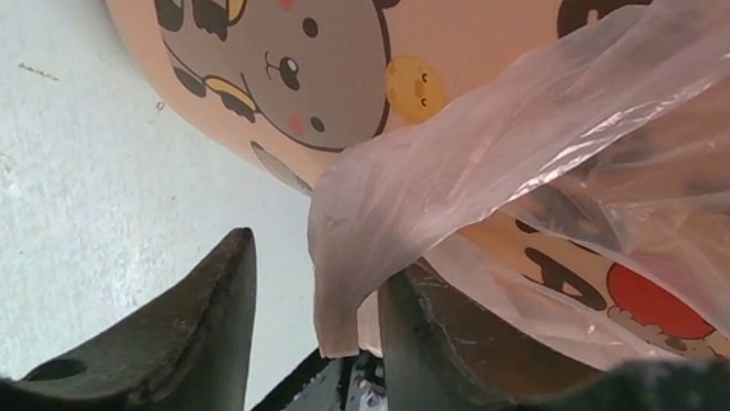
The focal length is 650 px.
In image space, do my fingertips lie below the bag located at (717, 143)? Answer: yes
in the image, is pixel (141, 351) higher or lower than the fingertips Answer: lower
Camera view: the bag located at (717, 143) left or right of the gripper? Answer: right
